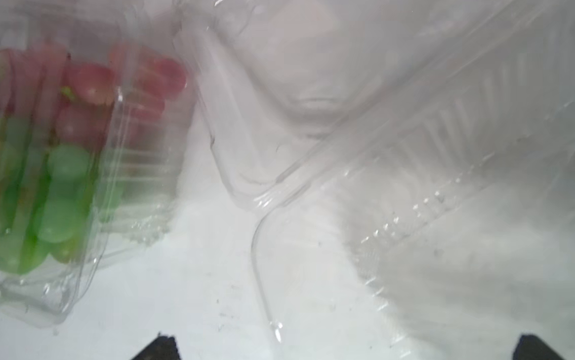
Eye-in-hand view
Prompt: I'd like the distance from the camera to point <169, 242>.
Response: 0.216 m

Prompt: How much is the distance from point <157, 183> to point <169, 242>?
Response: 0.033 m

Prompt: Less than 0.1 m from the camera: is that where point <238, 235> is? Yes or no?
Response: no

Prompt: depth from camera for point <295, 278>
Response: 0.182 m

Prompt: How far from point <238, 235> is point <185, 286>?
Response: 0.044 m

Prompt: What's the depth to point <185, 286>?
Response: 0.210 m

